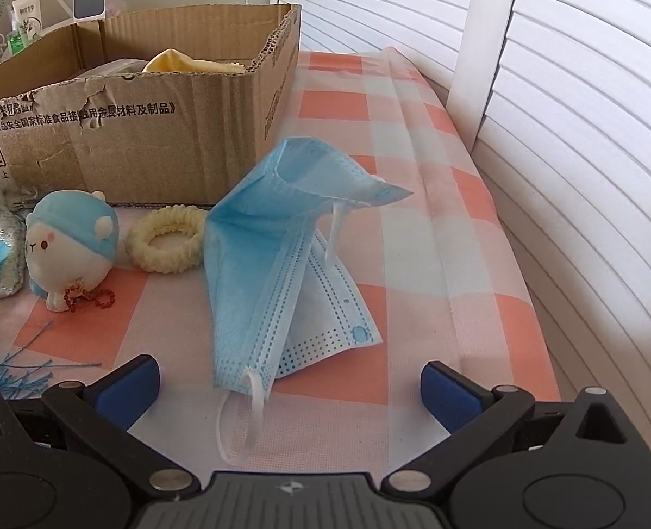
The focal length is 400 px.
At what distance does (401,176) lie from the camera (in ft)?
0.820

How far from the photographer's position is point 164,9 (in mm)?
329

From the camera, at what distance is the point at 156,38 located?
13.79 inches

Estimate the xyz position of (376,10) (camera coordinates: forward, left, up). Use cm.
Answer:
(49.8, -8.0, 36.4)

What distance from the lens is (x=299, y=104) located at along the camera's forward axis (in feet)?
1.038

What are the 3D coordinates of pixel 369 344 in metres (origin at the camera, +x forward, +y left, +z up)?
(0.149, -0.017, -0.030)

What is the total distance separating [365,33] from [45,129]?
1.684 ft

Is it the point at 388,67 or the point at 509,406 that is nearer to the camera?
the point at 509,406

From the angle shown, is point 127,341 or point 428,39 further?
point 428,39

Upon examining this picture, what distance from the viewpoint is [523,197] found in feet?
1.022

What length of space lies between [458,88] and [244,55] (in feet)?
0.708

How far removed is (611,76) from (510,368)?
0.680 feet

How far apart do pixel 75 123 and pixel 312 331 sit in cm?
15.4

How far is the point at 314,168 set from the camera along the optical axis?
12.7 cm

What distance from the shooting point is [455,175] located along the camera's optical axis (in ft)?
0.844

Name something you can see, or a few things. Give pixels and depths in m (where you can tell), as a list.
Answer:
- face mask (273, 266): 0.161 m
- red bead chain (89, 299)

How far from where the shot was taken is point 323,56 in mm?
411

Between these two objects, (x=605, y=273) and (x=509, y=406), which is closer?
(x=509, y=406)
